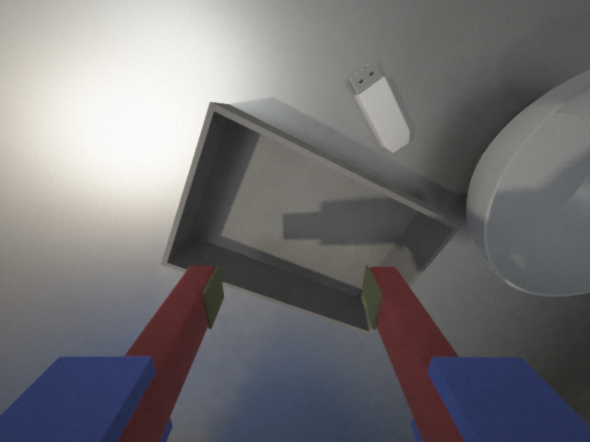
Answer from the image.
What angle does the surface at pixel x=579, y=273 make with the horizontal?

74 degrees

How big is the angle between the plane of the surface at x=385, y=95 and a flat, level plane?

0 degrees

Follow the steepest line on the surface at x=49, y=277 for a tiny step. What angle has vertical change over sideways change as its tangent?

0 degrees

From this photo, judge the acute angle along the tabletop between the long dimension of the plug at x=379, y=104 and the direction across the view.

55 degrees

